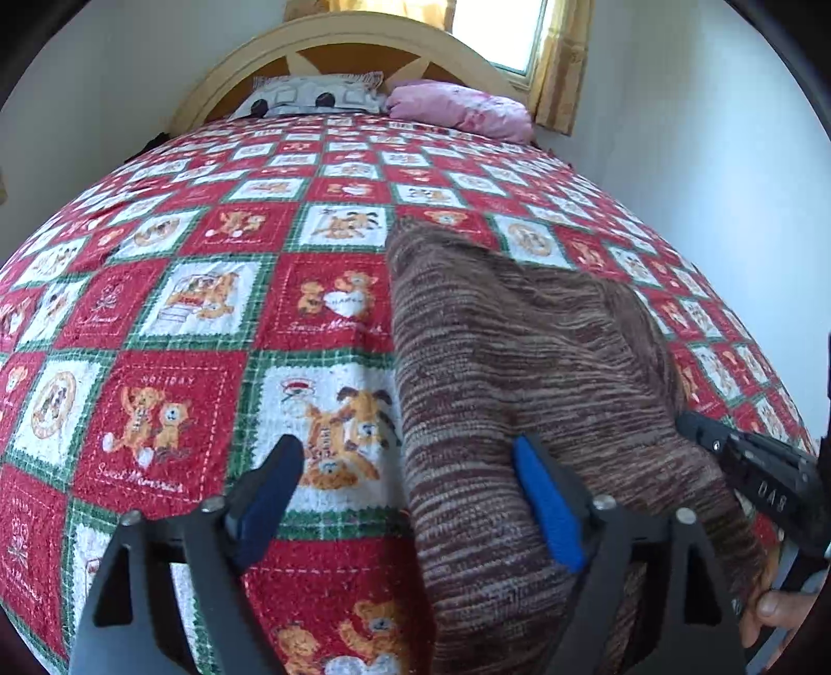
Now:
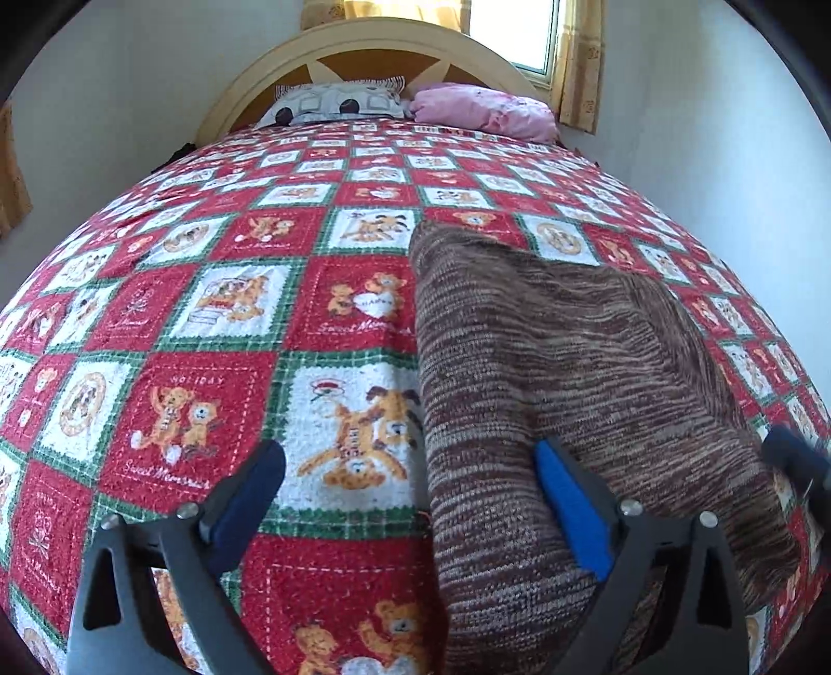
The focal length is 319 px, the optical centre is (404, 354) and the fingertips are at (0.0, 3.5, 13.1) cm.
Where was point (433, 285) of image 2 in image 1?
[413, 283]
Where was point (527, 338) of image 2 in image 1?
[507, 338]
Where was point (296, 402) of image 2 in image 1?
[267, 402]
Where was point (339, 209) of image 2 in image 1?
[311, 205]
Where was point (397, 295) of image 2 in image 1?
[367, 293]
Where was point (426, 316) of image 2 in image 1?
[405, 314]
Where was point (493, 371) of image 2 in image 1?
[473, 370]
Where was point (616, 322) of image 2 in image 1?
[590, 329]
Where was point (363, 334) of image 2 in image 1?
[333, 333]
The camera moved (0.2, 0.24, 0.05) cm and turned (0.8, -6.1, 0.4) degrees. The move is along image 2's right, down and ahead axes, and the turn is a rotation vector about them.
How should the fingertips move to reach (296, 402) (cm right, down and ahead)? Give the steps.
Same point in image 1: (267, 402)
Lens distortion: too large to triangulate
Depth by eye ≈ 14.1 cm
Right of the camera ≈ -5.0 cm
Down from the camera ≈ 2.2 cm
Offset = (right, down, depth) − fingertips = (-5.0, 2.2, 14.1) − (0.0, 3.5, 13.1) = (-5.0, -1.3, 1.0) cm
If I closed now, would that point be between the fingertips? maybe
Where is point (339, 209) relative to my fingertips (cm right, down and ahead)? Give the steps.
Same point in image 1: (311, 205)
Lens distortion: too large to triangulate
Depth by eye ≈ 29.0 cm
Right of the camera ≈ -6.4 cm
Down from the camera ≈ -14.5 cm
Offset = (right, down, depth) − fingertips = (-6.4, -14.5, 29.0) − (0.0, 3.5, 13.1) = (-6.4, -18.0, 15.9) cm
If I closed now, would that point be between the fingertips? no
